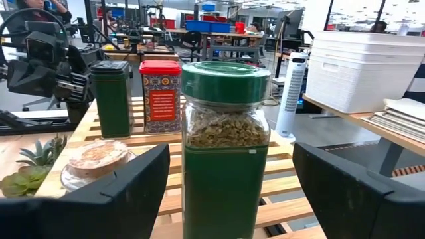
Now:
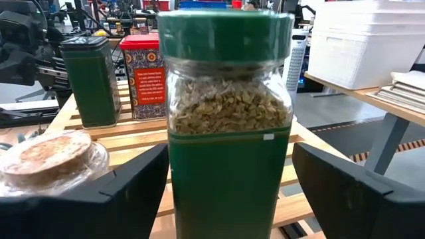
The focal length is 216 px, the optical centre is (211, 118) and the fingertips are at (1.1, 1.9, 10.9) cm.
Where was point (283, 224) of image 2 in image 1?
[268, 225]
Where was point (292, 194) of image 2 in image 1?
[278, 202]
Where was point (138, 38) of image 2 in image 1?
[154, 65]
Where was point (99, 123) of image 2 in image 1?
[116, 134]
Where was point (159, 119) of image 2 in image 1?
[167, 133]
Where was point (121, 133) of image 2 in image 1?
[135, 144]
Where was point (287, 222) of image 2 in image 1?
[272, 223]
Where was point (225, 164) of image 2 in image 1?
[225, 170]
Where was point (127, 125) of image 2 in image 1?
[140, 137]
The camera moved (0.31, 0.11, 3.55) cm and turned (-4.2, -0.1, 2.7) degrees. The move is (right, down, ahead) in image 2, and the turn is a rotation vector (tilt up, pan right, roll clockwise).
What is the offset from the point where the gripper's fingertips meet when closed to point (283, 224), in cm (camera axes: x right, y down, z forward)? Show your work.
In image 1: (268, 225)
Lens distortion: small
Corrected for the turn = (268, 225) rotated by (4.2, 0.1, -2.7) degrees = (271, 203)
Parallax in y = 203 - 224 = -21 px
Pixels from centre = 203 - 118 = 85 px
Depth = (focal length * move down - pixels from centre * move ahead) / parallax = (216 * 0.11 - 85 * 3.55) / (-21) = (23.76 - 301.75) / (-21) = -277.99 / (-21) = 13.2 cm
Right of the camera = (x - centre x) * depth / focal length = (283 - 211) * 13.2 / 216 = 4.4 cm
Down from the camera = (y - centre y) * depth / focal length = (224 - 118) * 13.2 / 216 = 6.5 cm
Offset = (right, down, depth) - fingertips = (4.4, 6.5, 13.2) - (1.1, 1.9, 10.9) = (3.3, 4.6, 2.3) cm
If I closed now, would that point be between the fingertips? no
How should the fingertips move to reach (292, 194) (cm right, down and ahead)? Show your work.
In image 1: (278, 202)
Lens distortion: small
Corrected for the turn = (278, 202) rotated by (4.2, 0.1, -2.7) degrees = (280, 181)
Parallax in y = 181 - 194 = -13 px
Pixels from centre = 181 - 118 = 63 px
Depth = (focal length * move down - pixels from centre * move ahead) / parallax = (216 * 0.11 - 63 * 3.55) / (-13) = (23.76 - 223.65) / (-13) = -199.89 / (-13) = 15.4 cm
Right of the camera = (x - centre x) * depth / focal length = (292 - 211) * 15.4 / 216 = 5.8 cm
Down from the camera = (y - centre y) * depth / focal length = (194 - 118) * 15.4 / 216 = 5.4 cm
Offset = (right, down, depth) - fingertips = (5.8, 5.4, 15.4) - (1.1, 1.9, 10.9) = (4.7, 3.5, 4.5) cm
If I closed now, would that point be between the fingertips? no
